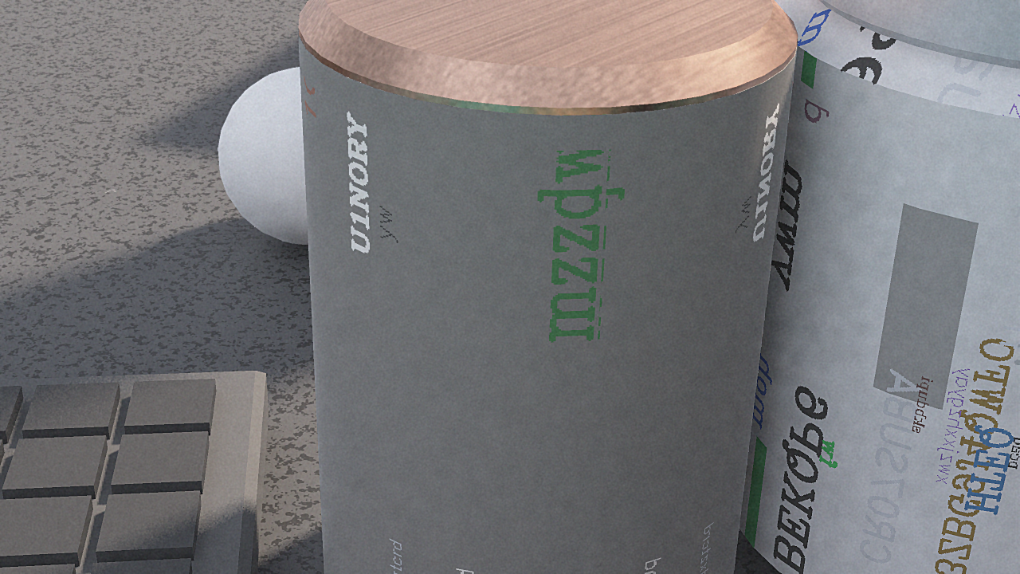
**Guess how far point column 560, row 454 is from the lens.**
20.9 cm

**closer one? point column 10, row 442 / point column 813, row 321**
point column 813, row 321

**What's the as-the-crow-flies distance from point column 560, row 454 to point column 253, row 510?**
7.7 cm

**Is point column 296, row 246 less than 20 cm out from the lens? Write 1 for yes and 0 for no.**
0

